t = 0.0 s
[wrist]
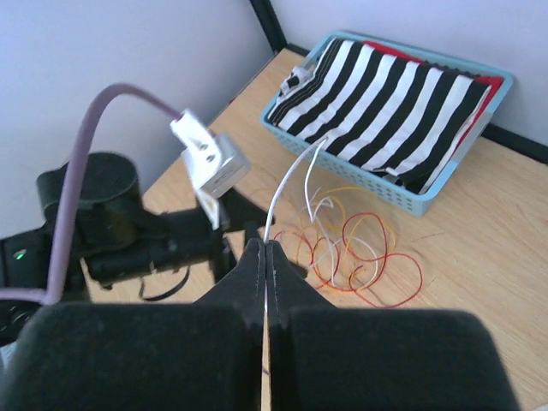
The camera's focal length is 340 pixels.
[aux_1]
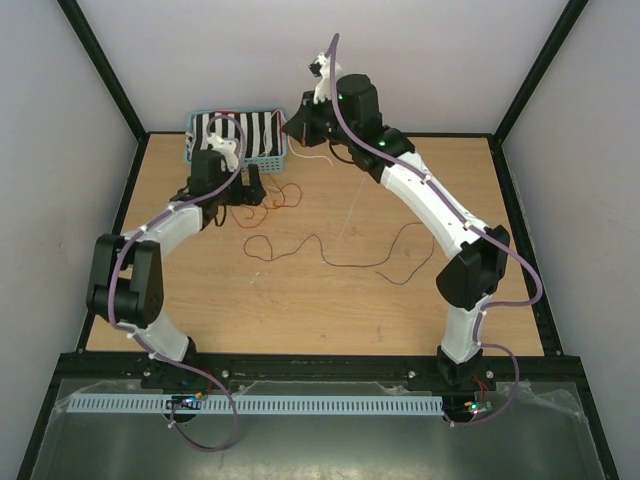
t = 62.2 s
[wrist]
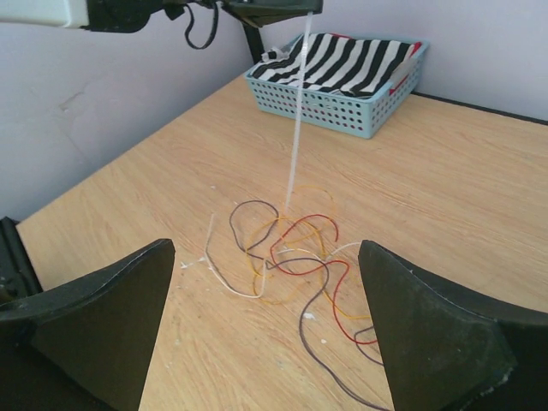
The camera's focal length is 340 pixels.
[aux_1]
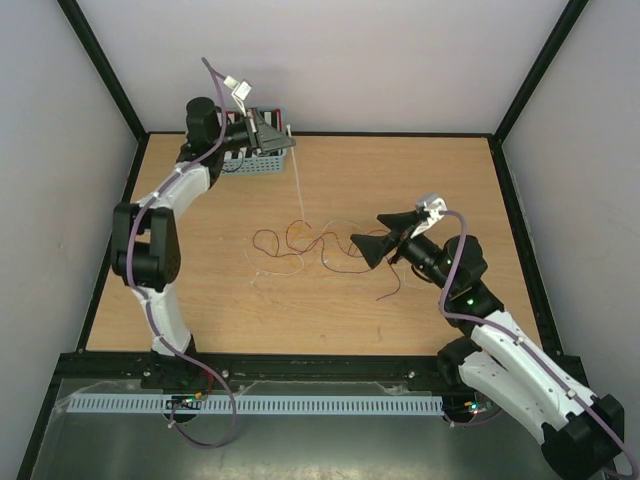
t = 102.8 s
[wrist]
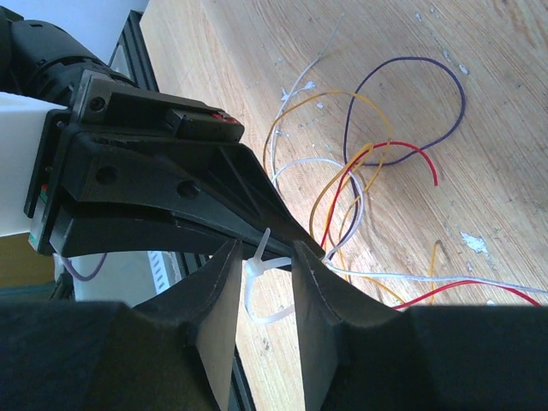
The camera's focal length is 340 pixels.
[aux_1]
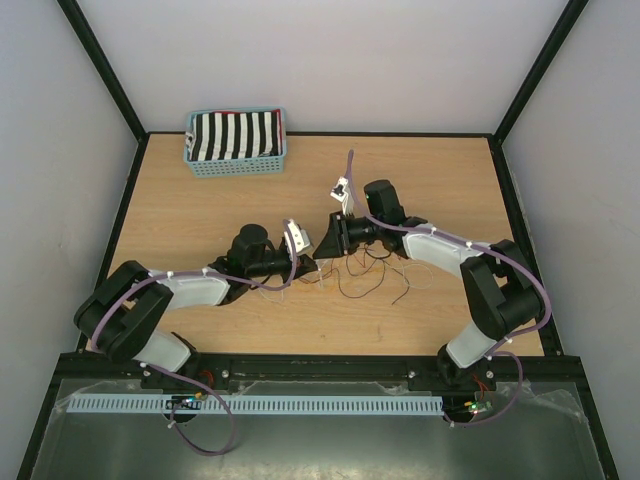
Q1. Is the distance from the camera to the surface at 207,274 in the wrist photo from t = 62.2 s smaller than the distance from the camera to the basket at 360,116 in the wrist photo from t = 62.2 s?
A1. Yes

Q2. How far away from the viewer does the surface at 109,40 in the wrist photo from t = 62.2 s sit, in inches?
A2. I'd say 27.6 inches.

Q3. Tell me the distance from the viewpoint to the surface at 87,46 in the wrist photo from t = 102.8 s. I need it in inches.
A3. It's roughly 25.5 inches from the lens.

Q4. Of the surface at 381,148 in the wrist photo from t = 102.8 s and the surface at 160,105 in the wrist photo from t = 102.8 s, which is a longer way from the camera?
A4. That's the surface at 381,148 in the wrist photo from t = 102.8 s.

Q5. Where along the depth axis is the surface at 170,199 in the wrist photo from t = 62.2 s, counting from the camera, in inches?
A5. That's 23.9 inches.

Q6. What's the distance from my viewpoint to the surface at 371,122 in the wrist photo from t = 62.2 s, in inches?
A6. Approximately 21.7 inches.

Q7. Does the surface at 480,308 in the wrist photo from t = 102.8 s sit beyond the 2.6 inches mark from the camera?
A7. No

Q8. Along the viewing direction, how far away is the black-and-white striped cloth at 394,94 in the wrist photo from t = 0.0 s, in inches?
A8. It's about 19.2 inches away.

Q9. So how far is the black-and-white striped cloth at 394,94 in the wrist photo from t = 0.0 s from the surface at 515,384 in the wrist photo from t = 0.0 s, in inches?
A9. approx 15.3 inches

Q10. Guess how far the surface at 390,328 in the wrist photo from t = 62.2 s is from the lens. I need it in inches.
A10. 4.5 inches from the camera.

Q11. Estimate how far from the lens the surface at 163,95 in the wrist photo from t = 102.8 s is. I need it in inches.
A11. Looks like 6.3 inches.

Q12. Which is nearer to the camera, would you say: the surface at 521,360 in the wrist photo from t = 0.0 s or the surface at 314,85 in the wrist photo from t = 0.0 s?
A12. The surface at 521,360 in the wrist photo from t = 0.0 s is the nearer one.

